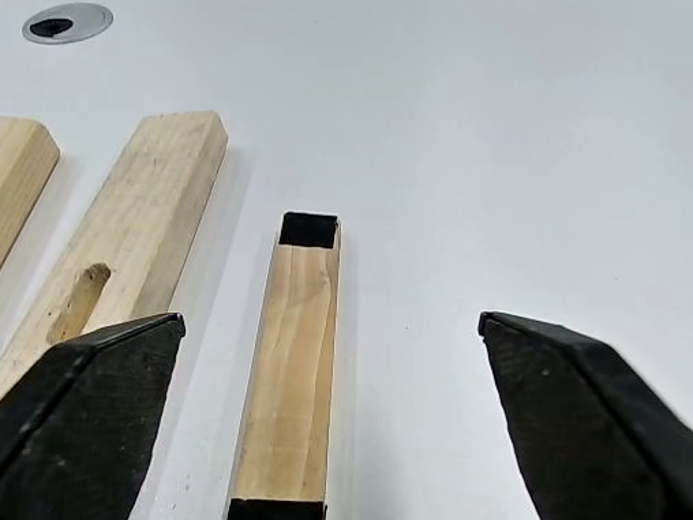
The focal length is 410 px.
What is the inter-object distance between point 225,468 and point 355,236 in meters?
0.106

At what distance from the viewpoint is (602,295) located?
0.564 feet

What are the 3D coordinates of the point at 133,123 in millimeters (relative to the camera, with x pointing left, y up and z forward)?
(115, 73, 228)

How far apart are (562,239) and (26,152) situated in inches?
9.35

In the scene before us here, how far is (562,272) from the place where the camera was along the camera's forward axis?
178mm

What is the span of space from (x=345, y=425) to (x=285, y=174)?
126 millimetres

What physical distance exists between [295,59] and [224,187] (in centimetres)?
11.7

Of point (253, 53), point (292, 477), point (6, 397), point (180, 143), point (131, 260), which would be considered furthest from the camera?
point (253, 53)

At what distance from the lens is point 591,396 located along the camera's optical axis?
0.060 m

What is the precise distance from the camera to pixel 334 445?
13.0cm

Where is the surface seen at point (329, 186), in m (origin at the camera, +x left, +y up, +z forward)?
(0.008, 0.035, 0.204)

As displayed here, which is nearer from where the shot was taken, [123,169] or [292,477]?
[292,477]

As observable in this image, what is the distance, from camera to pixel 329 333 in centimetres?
13.8

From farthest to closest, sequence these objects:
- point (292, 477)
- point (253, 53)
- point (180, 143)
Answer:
point (253, 53) → point (180, 143) → point (292, 477)

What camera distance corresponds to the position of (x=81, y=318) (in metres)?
0.134

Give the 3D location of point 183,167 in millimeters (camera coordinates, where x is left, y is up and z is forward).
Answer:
(67, 38, 174)

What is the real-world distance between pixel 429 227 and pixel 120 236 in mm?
126

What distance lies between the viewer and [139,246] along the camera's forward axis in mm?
148

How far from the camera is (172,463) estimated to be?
12.4cm

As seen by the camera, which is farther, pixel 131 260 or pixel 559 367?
pixel 131 260

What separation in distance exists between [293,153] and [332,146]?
0.81 inches

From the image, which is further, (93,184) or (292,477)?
(93,184)

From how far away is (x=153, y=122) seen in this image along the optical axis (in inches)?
7.66
